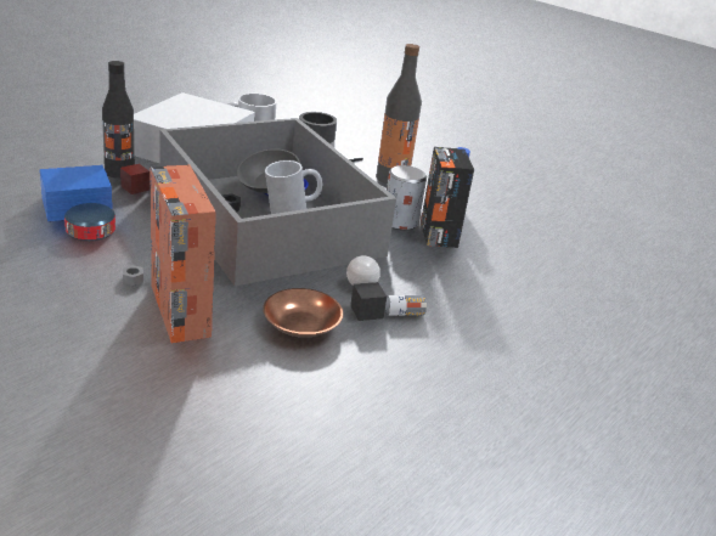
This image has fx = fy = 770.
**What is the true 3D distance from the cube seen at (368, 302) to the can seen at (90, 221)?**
~51 cm.

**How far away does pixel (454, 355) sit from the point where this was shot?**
~119 cm.

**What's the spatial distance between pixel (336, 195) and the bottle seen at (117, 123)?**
~45 cm.

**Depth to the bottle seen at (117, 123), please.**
~151 cm.

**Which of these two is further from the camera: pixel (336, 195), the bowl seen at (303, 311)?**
Pixel (336, 195).

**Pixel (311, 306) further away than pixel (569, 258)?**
No.

